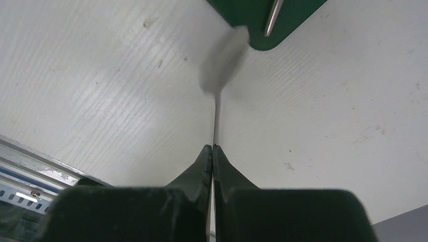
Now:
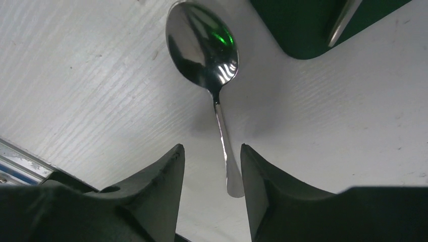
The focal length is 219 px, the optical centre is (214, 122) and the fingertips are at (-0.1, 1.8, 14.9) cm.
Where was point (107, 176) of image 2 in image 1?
[127, 174]
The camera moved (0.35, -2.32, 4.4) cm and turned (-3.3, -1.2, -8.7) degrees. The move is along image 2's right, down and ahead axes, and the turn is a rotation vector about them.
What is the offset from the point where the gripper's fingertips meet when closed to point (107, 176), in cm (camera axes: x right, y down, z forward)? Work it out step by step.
Match in image 1: (127, 174)
Lens distortion: small
Without the rotation = (127, 174) rotated by (3.3, 1.2, 8.7) degrees = (127, 147)
Shift in y = 147 − 176 = -29 px
Pixels from centre = 147 − 122 = 25 px
Depth = (focal length × move down − pixels from centre × move ahead) ÷ shift = (219 × (-2.32) − 25 × 4.4) ÷ (-29) = (-508.08 − 110) ÷ (-29) = -618.08 ÷ (-29) = 21.3 cm
Right of the camera = (x − centre x) × depth ÷ focal length = (107 − 214) × 21.3 ÷ 219 = -10.4 cm
Down from the camera = (y − centre y) × depth ÷ focal length = (176 − 122) × 21.3 ÷ 219 = 5.3 cm
From the fingertips = (right, down, depth) − fingertips = (-10.4, 5.3, 21.3) − (-0.1, 1.8, 14.9) = (-10.3, 3.5, 6.4) cm
If I closed now, would that point be between the fingertips? no
